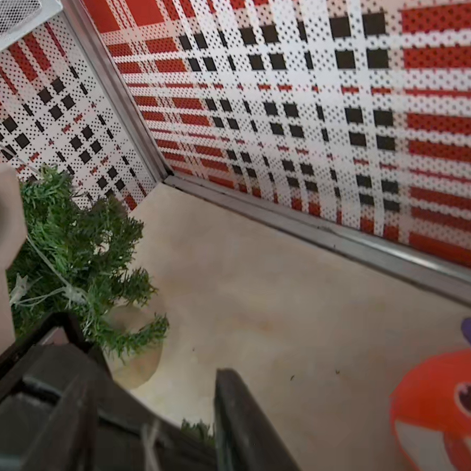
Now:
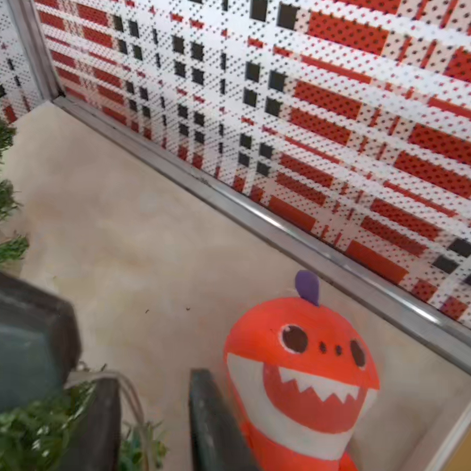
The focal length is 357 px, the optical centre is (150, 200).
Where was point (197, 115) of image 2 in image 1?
[304, 166]
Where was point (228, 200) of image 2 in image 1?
[358, 244]
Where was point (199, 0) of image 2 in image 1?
[283, 67]
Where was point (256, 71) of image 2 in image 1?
[358, 114]
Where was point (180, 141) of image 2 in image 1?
[291, 193]
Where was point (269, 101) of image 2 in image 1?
[380, 138]
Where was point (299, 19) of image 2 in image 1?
[392, 58]
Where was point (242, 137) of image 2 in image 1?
[358, 178]
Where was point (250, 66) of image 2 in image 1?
[349, 110]
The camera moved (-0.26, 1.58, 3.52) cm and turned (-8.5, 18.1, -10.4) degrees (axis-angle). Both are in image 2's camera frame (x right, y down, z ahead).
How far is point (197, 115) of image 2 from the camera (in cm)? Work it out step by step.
Match in image 1: (304, 166)
Lens distortion: small, but non-square pixels can throw off triangulation
Depth: about 52.5 cm
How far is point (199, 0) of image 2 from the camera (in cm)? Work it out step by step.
Match in image 1: (283, 67)
Lens distortion: small, but non-square pixels can throw off triangulation
Depth: about 40.1 cm
